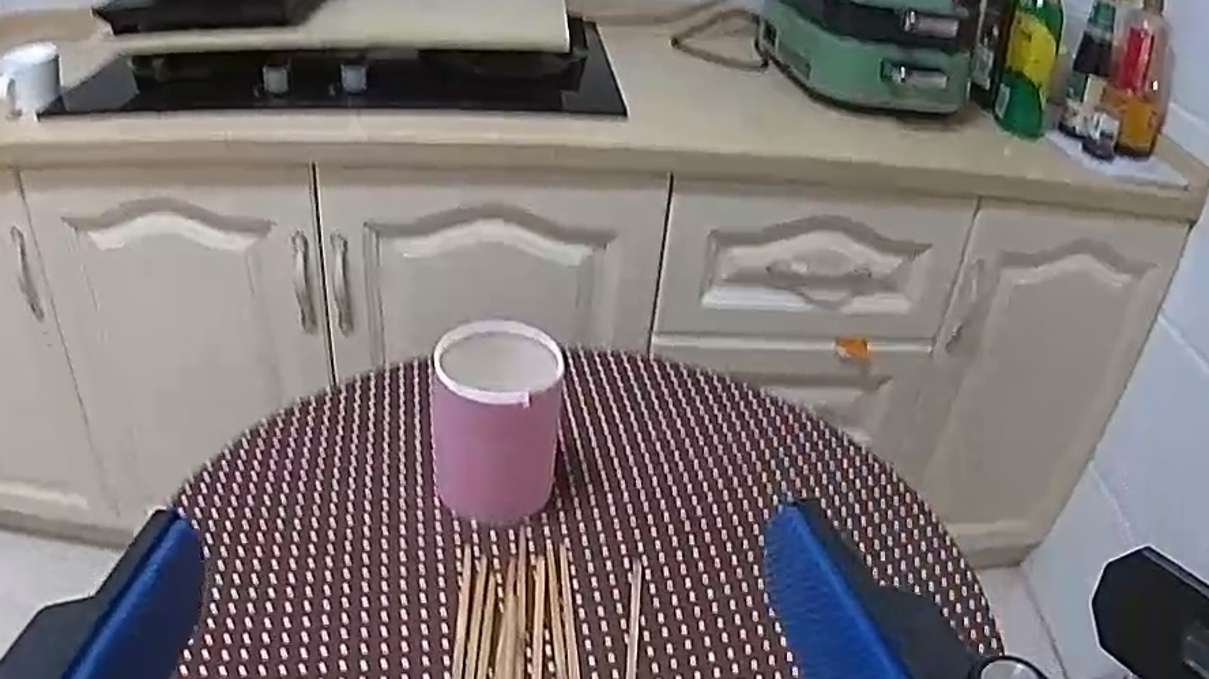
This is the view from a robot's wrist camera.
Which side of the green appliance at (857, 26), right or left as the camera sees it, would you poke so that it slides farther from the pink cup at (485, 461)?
left
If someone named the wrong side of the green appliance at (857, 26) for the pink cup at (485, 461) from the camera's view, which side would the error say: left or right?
right
